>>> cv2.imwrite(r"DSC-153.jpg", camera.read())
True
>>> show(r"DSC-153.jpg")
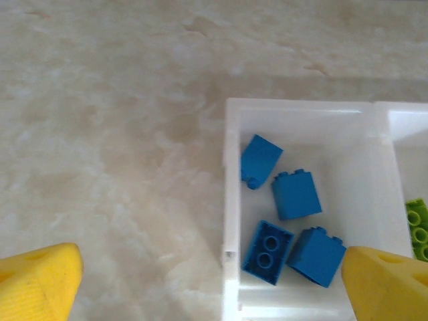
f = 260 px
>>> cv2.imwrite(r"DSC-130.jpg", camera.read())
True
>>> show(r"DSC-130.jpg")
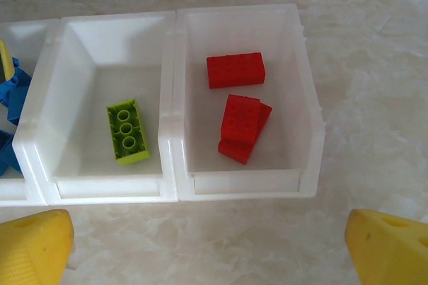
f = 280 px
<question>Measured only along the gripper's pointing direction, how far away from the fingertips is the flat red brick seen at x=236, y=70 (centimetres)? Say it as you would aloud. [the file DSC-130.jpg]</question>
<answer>twenty-four centimetres</answer>
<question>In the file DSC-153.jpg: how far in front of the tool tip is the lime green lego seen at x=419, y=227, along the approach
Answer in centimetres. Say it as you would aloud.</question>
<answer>thirteen centimetres</answer>
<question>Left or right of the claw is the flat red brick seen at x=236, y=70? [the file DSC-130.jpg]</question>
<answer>right</answer>
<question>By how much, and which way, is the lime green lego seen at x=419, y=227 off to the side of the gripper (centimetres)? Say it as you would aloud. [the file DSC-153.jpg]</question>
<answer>twenty centimetres right</answer>
